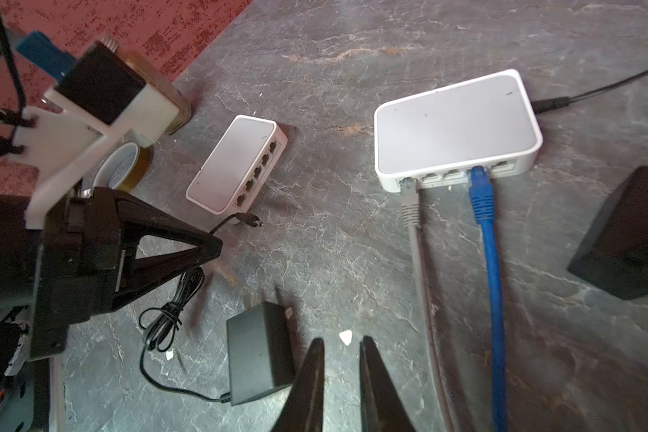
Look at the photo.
**Would the claim 'the plug at [249, 221] sits to the left of the tape roll at [121, 165] from the camera's view' be a mistake?**
yes

**Would the plug at [249, 221] have to move leftward in the image to sit directly above or below the tape roll at [121, 165]?**
yes

